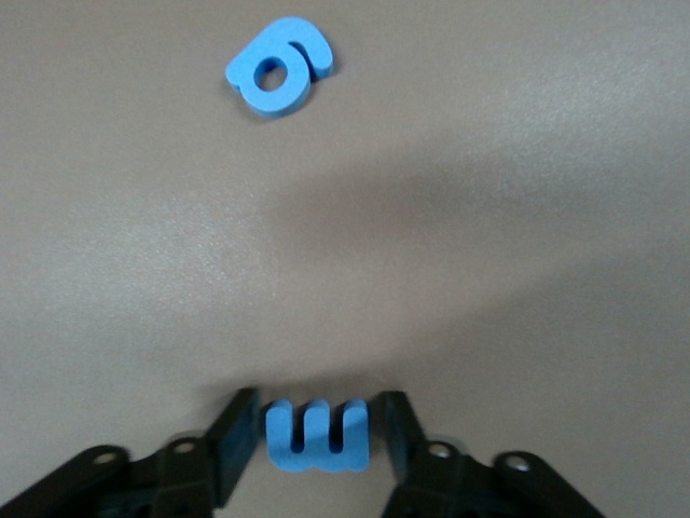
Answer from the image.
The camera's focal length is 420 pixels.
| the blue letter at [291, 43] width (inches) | 1.3 |
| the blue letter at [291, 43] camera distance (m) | 0.137 |
